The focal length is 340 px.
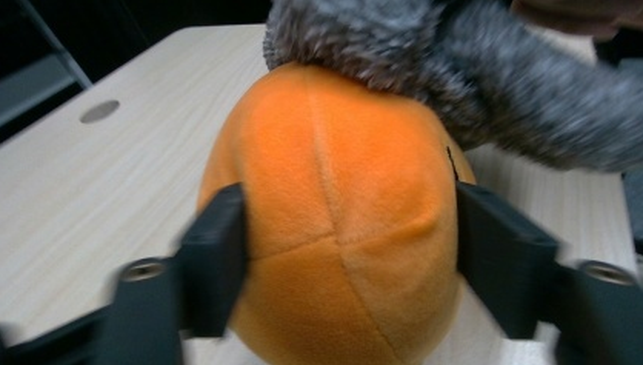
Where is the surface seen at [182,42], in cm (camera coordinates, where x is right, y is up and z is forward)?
(-22.2, 22.3, 52.9)

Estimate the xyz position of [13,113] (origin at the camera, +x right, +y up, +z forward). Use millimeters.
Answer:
(-1450, 325, 1559)

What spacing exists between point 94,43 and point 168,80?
1.604 m

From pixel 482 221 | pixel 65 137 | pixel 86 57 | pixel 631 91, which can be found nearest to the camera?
pixel 482 221

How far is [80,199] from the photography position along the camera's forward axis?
0.968ft

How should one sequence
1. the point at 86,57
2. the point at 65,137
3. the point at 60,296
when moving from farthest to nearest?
the point at 86,57
the point at 65,137
the point at 60,296

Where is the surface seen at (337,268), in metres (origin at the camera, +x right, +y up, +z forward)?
(0.003, -0.019, 0.072)

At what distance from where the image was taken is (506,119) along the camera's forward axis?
4.64 inches

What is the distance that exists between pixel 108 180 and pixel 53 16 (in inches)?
69.75

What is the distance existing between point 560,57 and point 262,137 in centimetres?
9.8

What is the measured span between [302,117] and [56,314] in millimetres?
233

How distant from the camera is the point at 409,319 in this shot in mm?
75

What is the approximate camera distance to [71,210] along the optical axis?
0.939 ft

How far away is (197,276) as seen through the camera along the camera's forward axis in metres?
0.067

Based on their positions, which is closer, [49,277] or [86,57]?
[49,277]

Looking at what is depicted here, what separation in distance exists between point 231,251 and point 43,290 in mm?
242

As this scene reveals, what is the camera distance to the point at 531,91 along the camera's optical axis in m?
0.107

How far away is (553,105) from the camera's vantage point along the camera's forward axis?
0.107m

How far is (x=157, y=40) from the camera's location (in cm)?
136.1

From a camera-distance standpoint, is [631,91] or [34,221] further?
[34,221]

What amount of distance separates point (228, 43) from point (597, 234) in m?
0.478

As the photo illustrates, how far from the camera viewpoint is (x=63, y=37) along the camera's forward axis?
157.8 cm

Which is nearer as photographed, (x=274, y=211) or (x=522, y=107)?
(x=274, y=211)
